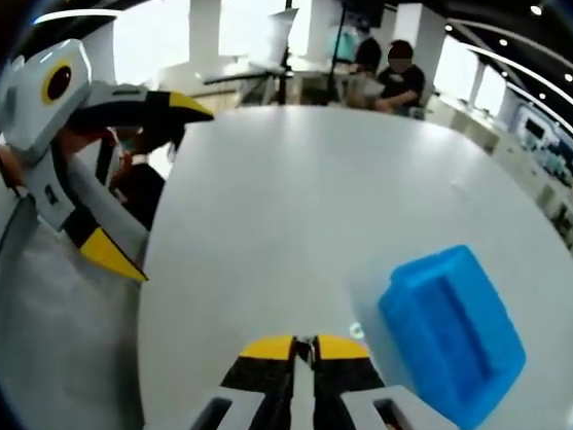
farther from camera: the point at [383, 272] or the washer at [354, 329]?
the point at [383, 272]

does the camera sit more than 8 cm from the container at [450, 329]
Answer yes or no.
yes

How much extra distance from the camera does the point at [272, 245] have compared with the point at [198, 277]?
around 3.5 cm

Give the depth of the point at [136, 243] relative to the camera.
around 22.9 cm

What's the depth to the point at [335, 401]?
around 4.5 cm

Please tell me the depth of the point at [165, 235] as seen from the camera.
around 24.7 cm

